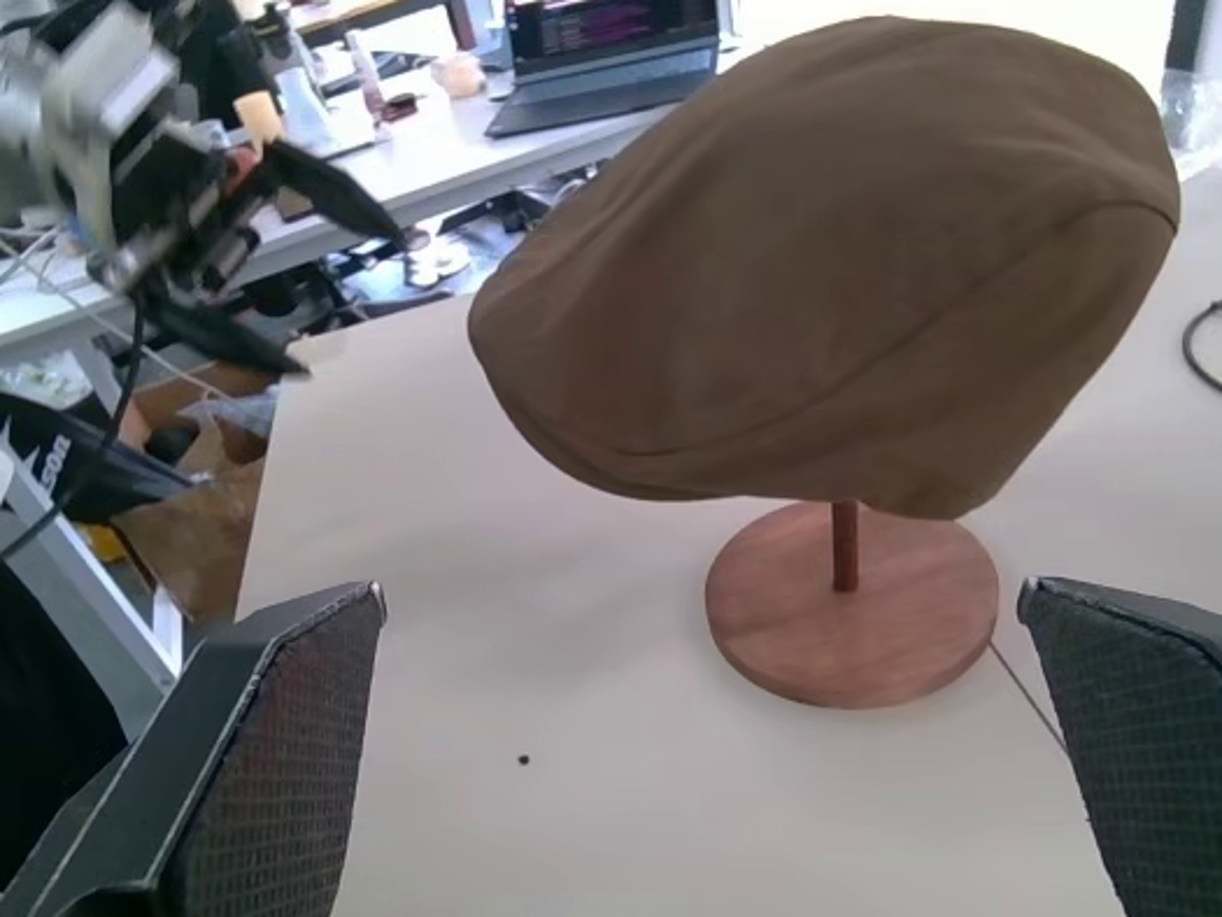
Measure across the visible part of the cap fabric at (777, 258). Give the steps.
Real span ≈ 21.2 cm
Edge pixels: (525, 242), (1147, 283)
Span in pixels = √((1147 − 525)² + (283 − 242)²) = 623 px
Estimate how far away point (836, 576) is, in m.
0.460
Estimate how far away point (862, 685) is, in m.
0.416
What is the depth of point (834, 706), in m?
0.421
